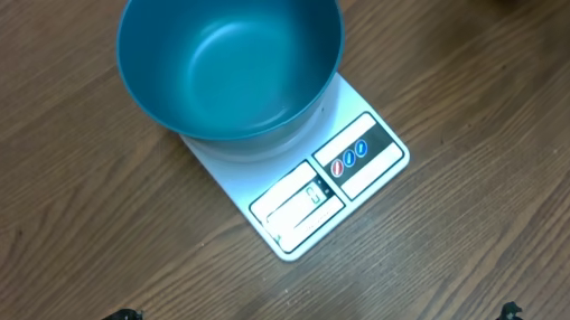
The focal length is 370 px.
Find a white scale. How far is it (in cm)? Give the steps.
Position in the image: (299, 179)
Opposite edges: (234, 202), (362, 98)
Size in the image = √((362 − 234)² + (202 − 98)²) = 165 px
True size ≈ 15.2 cm
Depth = focal length × true size / size in the image = 370 × 15.2 / 165 = 34.1 cm
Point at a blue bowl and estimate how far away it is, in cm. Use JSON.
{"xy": [229, 62], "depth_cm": 33.2}
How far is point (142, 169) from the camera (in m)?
0.354
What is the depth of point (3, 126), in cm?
36.8
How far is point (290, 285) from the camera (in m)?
0.326
